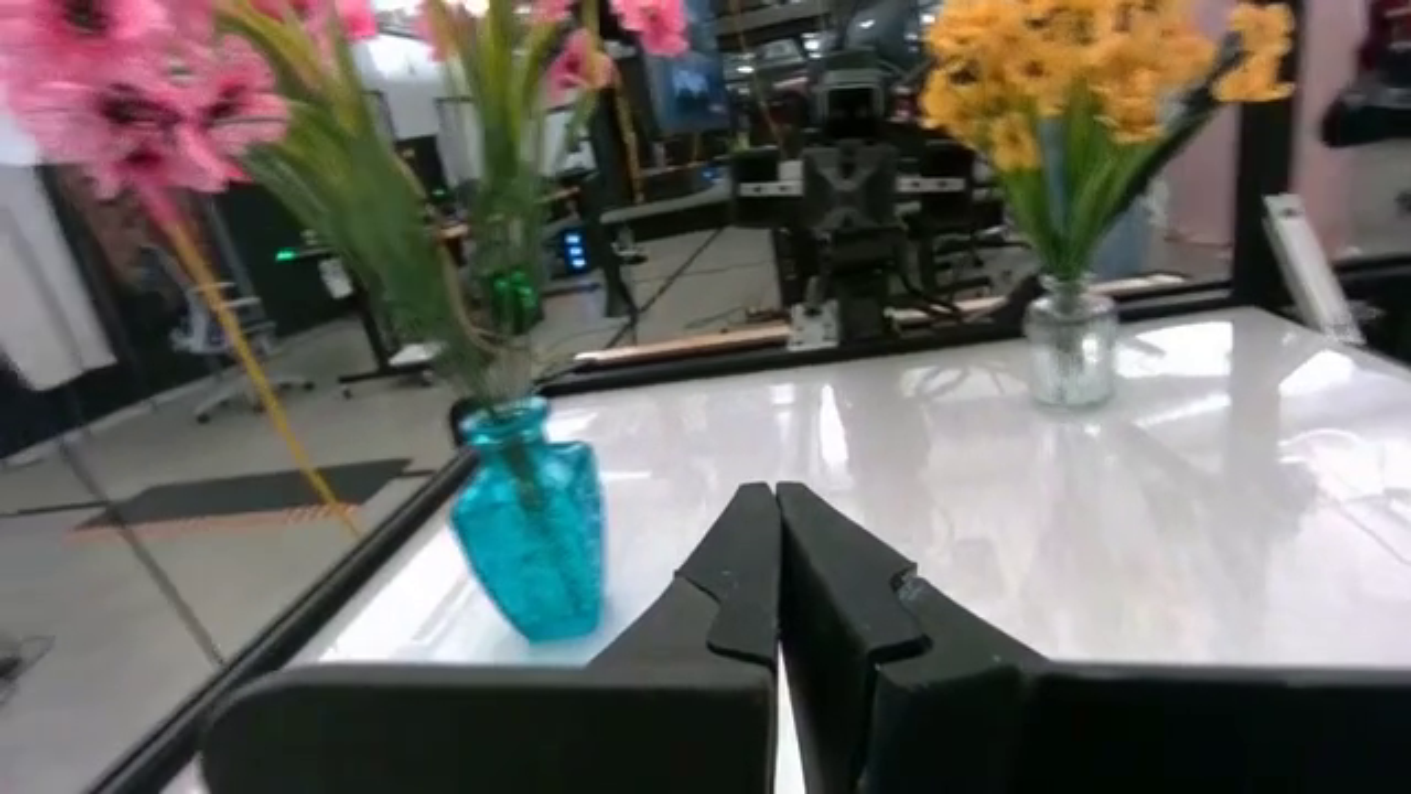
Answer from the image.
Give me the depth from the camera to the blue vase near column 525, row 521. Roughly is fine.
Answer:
about 374 millimeters
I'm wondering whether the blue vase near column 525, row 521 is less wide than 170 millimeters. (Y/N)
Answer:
Y
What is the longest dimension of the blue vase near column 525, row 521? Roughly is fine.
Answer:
about 133 millimeters
